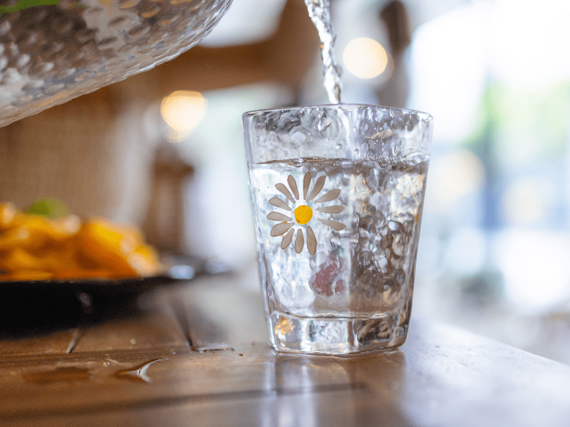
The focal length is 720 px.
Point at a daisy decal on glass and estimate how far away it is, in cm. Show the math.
Location: (302, 212)
Endpoints: (283, 249), (323, 175)
Size in pixels = √((323 − 283)² + (249 − 175)²) = 84 px
Physical size ≈ 3.1 cm
Distance from the camera = focal length × physical size ÷ size in pixels = 720 × 3.1 ÷ 84 = 26.6 cm
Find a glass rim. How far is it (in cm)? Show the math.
Location: (336, 106)
Endpoints: (241, 115), (431, 115)
Size in pixels = 431 − 241 = 190 px
Physical size ≈ 6.8 cm
Distance from the camera = focal length × physical size ÷ size in pixels = 720 × 6.8 ÷ 190 = 25.8 cm
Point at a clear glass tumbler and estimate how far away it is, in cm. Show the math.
Location: (337, 221)
Endpoints: (337, 106), (337, 353)
Size in pixels = 353 − 106 = 247 px
Physical size ≈ 9.0 cm
Distance from the camera = focal length × physical size ÷ size in pixels = 720 × 9.0 ÷ 247 = 26.2 cm
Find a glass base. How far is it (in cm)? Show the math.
Location: (337, 334)
Endpoints: (270, 334), (407, 333)
Size in pixels = √((407 − 270)² + (334 − 333)²) = 137 px
Physical size ≈ 5.0 cm
Distance from the camera = focal length × physical size ÷ size in pixels = 720 × 5.0 ÷ 137 = 26.3 cm
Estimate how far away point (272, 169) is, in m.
0.27
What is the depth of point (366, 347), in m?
0.26
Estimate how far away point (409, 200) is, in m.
0.27
